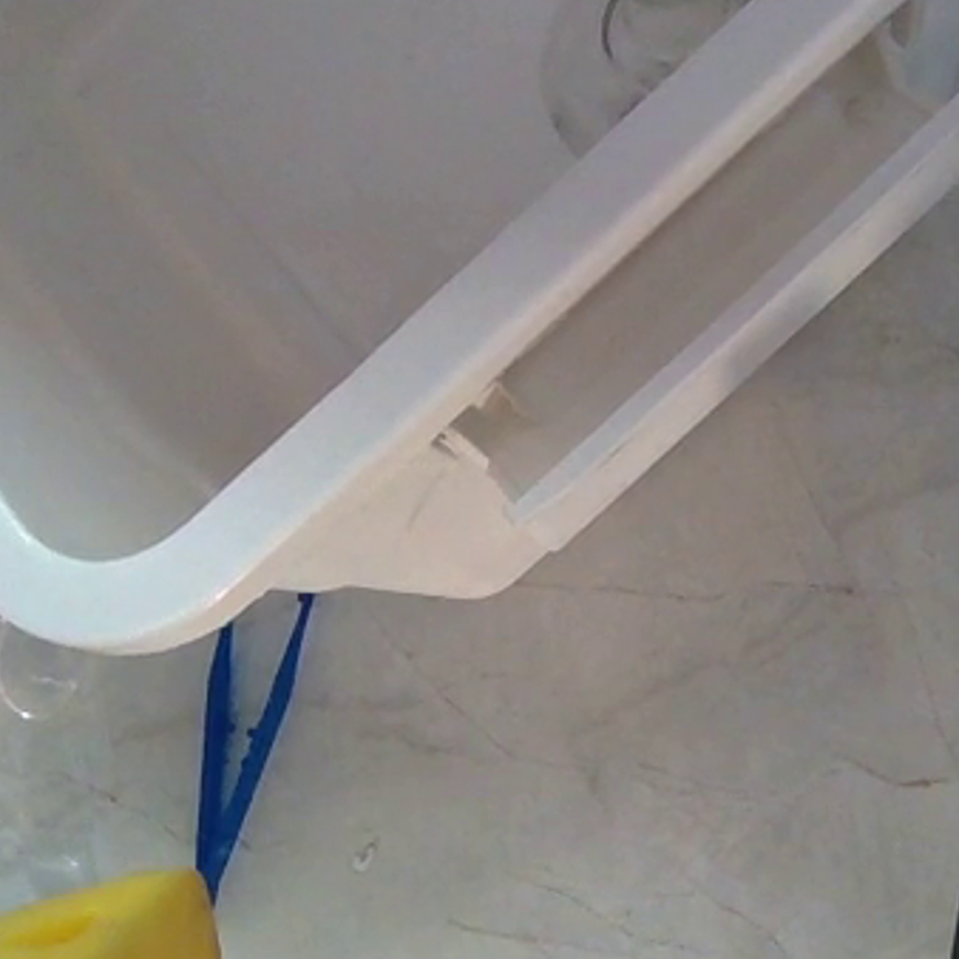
Q1. If the white bin at x=157, y=177 were pushed directly away from the centre of the photo, which way would it move in the image, right or left?
A1. left

Q2. If the image were cropped to keep only x >= width / 2, would the part of the white bin at x=157, y=177 be cut out?
A2. yes

